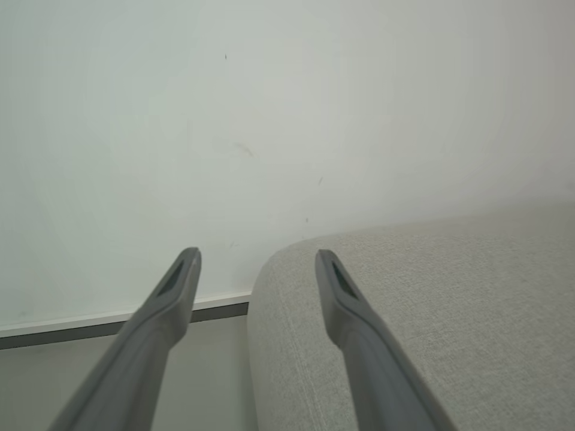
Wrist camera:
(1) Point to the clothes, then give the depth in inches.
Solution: I can't spot any clothes.
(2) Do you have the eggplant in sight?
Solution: no
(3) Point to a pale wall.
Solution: (179,120)
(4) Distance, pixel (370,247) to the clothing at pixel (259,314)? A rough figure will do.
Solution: No clothing in view, so I can't say.
